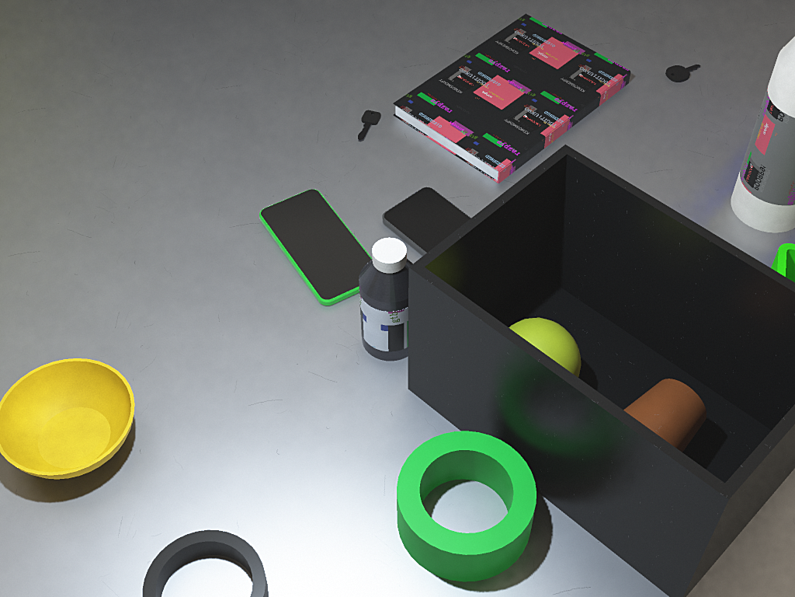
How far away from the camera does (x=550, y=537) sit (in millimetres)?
901

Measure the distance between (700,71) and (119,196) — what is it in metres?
0.689

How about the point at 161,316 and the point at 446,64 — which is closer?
the point at 161,316

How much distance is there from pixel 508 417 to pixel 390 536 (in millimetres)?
140

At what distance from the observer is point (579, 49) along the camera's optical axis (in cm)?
128.4

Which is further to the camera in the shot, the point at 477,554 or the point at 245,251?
the point at 245,251

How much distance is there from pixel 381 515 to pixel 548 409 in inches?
7.12

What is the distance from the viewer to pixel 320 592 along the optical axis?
0.871 metres

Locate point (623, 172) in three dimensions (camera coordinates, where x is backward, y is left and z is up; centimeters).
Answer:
(-117.6, -24.6, 13.6)

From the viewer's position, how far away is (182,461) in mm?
949

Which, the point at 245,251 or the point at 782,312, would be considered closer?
the point at 782,312

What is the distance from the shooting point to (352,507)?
92.0cm

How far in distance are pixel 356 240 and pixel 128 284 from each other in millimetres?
232

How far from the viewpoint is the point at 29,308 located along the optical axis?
3.474 ft

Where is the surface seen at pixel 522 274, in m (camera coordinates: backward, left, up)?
(-1.024, -0.119, 0.023)

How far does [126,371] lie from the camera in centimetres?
101.1

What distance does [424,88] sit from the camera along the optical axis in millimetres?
1240
